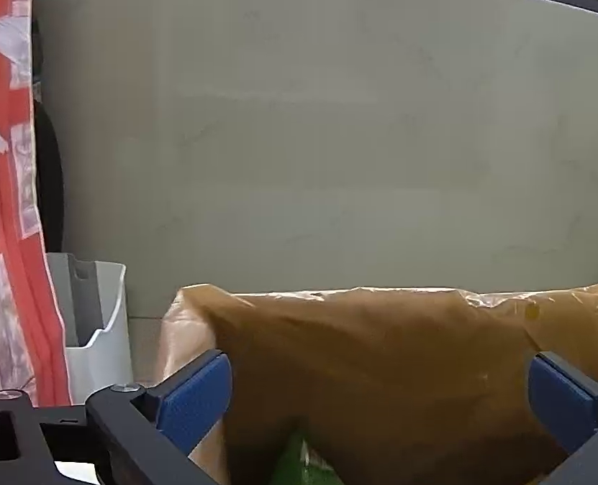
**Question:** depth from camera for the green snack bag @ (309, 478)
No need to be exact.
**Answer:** 29 cm

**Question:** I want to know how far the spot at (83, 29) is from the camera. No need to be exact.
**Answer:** 117 cm

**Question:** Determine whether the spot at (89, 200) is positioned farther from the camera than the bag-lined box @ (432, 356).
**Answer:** yes

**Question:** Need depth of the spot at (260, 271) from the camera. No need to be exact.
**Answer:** 148 cm

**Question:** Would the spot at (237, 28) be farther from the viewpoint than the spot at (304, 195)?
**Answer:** no

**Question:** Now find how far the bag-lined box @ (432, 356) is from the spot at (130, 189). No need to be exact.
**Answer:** 117 cm

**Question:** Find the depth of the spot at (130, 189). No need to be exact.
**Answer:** 134 cm

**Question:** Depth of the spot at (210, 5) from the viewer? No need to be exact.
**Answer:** 119 cm

